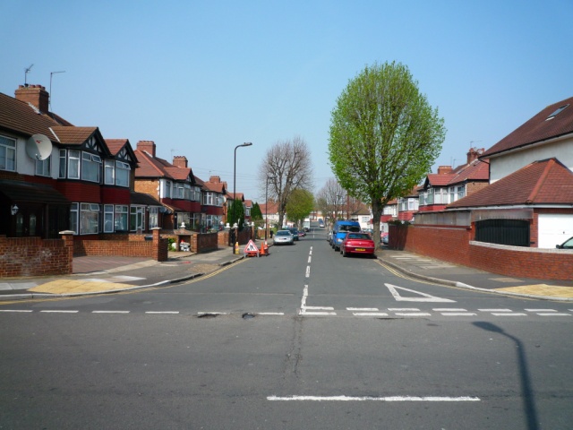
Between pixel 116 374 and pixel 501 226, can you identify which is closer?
pixel 116 374

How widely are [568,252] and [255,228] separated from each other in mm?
46581

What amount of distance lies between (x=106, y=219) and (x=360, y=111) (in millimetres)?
18311

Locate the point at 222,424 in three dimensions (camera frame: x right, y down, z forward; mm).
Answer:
(-630, 2058, 4516)

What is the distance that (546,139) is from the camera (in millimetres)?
22344

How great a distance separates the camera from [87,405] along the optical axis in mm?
4957

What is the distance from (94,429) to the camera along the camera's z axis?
173 inches

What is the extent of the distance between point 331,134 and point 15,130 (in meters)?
19.9

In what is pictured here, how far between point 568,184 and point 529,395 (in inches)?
659

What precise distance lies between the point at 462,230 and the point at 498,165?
8928mm

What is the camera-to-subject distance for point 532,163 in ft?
78.0

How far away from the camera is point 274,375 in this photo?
19.5ft

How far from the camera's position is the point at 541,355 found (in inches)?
274

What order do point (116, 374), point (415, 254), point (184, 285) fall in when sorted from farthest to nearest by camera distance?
point (415, 254), point (184, 285), point (116, 374)

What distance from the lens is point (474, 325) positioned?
9062 millimetres

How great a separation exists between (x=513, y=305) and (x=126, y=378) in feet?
31.9

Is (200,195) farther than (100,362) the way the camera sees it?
Yes

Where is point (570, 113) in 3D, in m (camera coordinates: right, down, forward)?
(14.98, -5.36, 24.17)

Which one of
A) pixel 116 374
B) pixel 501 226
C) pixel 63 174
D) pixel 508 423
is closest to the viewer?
pixel 508 423

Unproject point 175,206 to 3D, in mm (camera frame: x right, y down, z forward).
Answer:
(-10939, -841, 45375)

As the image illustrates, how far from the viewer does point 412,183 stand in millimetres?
32406

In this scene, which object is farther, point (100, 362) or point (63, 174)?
point (63, 174)

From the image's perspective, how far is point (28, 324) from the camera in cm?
875
